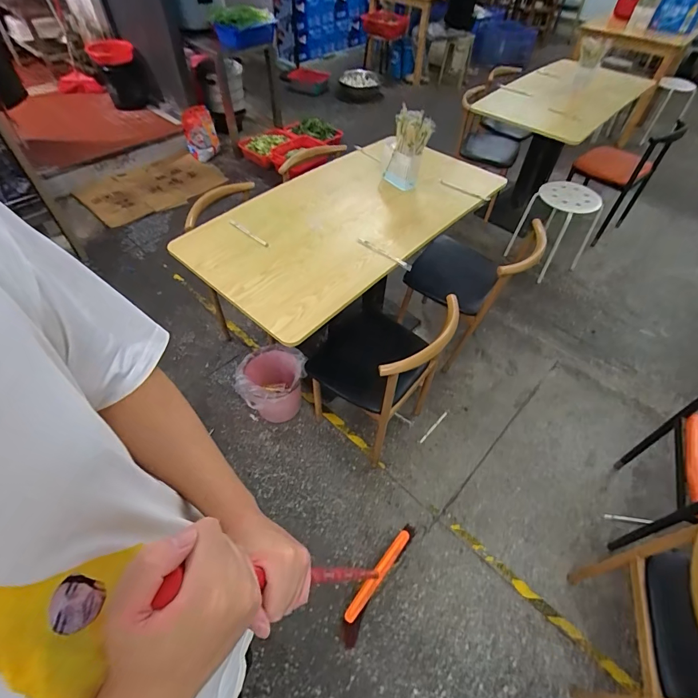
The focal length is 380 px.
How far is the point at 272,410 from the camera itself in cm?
154.3

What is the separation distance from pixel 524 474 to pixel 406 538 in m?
0.60

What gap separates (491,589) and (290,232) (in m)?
1.35

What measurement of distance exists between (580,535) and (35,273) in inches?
63.64

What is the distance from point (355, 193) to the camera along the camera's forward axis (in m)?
1.34

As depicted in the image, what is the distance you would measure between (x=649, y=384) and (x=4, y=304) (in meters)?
2.14

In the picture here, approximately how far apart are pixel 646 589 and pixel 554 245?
1547 mm

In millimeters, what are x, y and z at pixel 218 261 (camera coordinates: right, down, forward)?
(-403, -269, 1184)

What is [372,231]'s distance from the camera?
126.3 cm

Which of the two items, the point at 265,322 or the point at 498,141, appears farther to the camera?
the point at 498,141

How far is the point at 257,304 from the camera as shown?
40.73 inches

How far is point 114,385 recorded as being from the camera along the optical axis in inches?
15.57

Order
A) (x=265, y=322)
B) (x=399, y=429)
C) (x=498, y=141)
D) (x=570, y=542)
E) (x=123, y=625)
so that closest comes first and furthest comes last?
(x=123, y=625), (x=265, y=322), (x=570, y=542), (x=399, y=429), (x=498, y=141)

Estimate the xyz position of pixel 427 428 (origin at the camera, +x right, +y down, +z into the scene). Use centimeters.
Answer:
(33.2, 33.7, 161.9)

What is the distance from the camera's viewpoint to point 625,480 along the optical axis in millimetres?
1456

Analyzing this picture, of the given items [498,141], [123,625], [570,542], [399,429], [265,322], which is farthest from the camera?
[498,141]

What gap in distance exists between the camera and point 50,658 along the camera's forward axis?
0.22m

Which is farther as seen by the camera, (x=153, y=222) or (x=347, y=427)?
(x=153, y=222)

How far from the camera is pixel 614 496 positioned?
1.42 metres

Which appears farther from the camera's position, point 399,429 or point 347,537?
point 399,429

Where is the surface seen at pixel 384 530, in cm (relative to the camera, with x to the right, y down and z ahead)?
(12.4, 63.0, 133.5)

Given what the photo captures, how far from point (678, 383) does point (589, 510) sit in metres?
0.77

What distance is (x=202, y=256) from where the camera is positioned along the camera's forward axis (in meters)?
1.18
